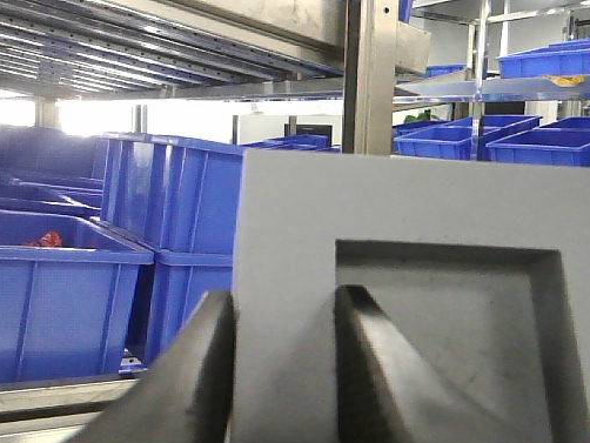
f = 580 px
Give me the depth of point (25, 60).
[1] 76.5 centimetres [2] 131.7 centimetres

[2]

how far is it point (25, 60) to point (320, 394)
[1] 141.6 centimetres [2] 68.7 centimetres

[1]

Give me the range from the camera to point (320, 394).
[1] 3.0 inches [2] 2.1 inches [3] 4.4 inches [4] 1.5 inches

[3]

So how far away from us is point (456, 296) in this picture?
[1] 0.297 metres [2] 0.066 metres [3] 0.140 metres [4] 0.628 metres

[3]

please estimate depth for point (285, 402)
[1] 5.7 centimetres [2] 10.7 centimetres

[2]

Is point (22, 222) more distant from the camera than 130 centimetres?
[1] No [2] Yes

[1]

